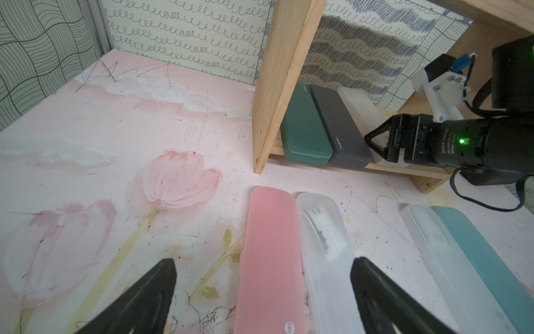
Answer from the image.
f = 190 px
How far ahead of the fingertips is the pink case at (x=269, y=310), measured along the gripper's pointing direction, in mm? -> 48 mm
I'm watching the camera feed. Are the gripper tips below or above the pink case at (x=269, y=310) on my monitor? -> Above
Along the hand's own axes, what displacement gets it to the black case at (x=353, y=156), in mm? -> Right: 137 mm; down: 33 mm; forward: 197 mm
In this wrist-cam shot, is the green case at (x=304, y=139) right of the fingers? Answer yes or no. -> Yes
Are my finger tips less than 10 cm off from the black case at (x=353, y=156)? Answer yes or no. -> No
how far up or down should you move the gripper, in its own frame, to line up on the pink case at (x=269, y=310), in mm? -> Down: 132 mm
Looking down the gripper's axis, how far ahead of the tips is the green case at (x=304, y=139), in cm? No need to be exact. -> 20 cm
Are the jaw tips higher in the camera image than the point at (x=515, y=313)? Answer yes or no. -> Yes
